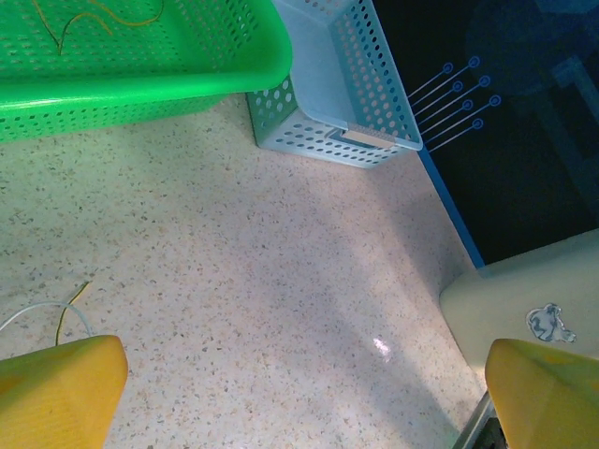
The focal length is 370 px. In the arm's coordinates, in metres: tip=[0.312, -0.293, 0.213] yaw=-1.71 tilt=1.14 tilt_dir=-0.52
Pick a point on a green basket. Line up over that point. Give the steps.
Green basket: pixel (209, 50)
Going straight down, the gripper lands at: (107, 399)
Error right in the image ≈ 0.005 m
Error up in the image ≈ 0.318 m
Image right, in the arm's axes = (cos(yaw), sin(yaw)) = (cos(-1.71), sin(-1.71)) = (-0.139, -0.990)
Image up, in the arm's axes = (-sin(yaw), cos(yaw)) = (0.990, -0.139)
Move = error right × image right + error up × image up = 0.005 × (-0.139, -0.990) + 0.318 × (0.990, -0.139) = (0.314, -0.049) m
New position = tip + move = (0.312, -0.293) + (0.314, -0.049) = (0.626, -0.342) m
Distance to move = √(0.314² + (-0.049)²) = 0.318 m
Lined up before moving (within 0.02 m)? 0.318 ≥ 0.02, so no
